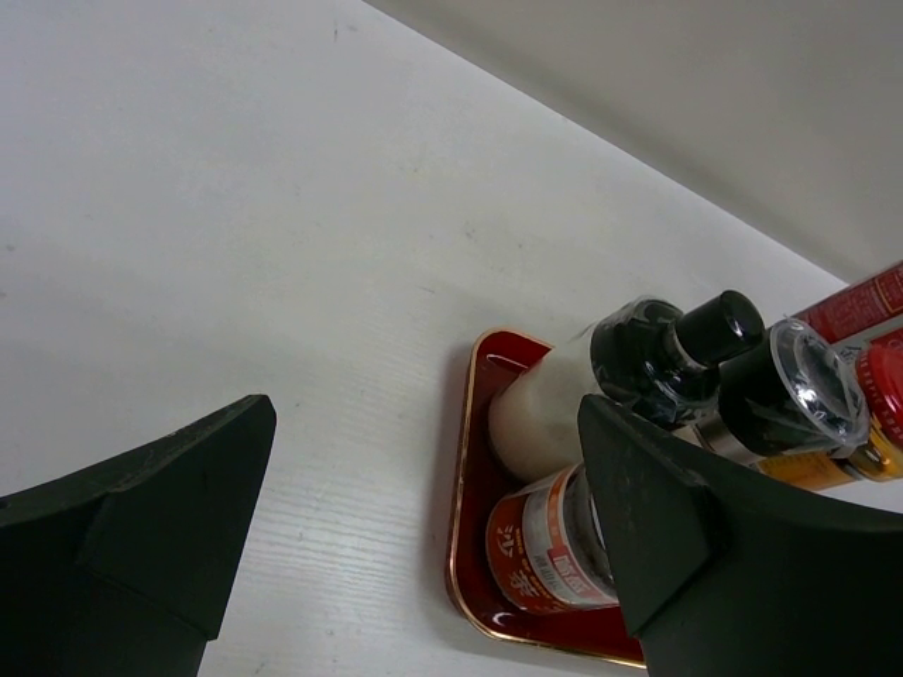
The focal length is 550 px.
> How far should you strafe to line up with the tray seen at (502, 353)? Use inches.
1.7 right
> Along the approach vector, what's the offset from the TCP to the tray? Use inches.
5.0
